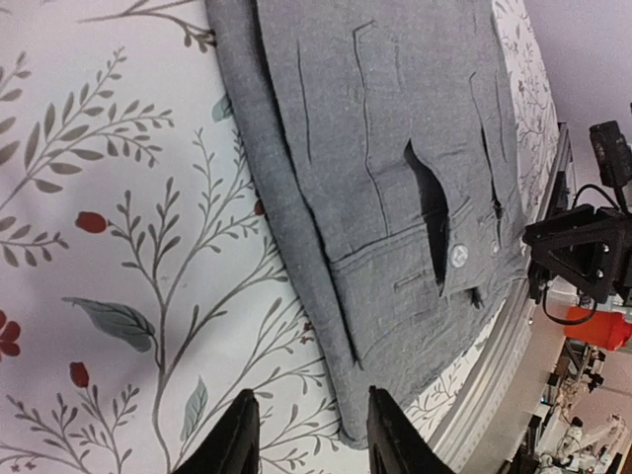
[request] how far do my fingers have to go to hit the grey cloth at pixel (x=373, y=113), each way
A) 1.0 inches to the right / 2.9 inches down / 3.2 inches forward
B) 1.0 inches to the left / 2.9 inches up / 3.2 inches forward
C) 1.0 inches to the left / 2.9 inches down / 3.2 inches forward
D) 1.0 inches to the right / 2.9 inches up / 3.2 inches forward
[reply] D
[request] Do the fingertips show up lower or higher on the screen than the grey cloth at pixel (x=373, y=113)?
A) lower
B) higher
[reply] A
